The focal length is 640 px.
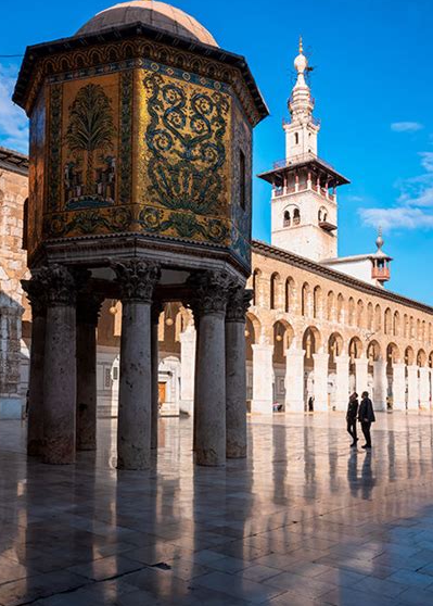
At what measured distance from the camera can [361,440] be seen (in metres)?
18.8

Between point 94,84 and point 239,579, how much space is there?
9.66 metres

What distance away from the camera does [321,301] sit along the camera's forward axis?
1711 inches

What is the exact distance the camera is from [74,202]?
1187 centimetres

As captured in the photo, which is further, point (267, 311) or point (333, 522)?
point (267, 311)

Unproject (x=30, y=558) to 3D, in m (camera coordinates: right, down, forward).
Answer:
(-1.60, 2.20, 5.46)

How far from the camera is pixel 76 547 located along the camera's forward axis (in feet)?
19.1

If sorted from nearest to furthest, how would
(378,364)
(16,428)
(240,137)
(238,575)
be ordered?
(238,575) → (240,137) → (16,428) → (378,364)

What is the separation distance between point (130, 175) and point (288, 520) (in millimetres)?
6792

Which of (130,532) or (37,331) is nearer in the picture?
(130,532)

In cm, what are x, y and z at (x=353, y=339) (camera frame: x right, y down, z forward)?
(1023, 272, 4795)

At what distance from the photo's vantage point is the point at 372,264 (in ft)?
200

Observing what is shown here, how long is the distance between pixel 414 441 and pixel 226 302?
32.3ft

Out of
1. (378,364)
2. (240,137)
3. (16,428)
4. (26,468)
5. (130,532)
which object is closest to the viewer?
(130,532)

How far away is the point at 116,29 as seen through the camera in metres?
11.5

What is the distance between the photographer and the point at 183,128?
1202 centimetres

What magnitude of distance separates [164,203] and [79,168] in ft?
5.77

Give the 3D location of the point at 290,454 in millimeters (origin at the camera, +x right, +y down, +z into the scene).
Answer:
(1674, 3435, 14518)

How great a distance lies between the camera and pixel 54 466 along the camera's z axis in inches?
447

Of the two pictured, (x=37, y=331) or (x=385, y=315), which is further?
(x=385, y=315)

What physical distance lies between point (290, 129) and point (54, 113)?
179ft

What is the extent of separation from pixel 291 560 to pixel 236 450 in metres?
7.82

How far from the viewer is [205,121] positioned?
1229 cm
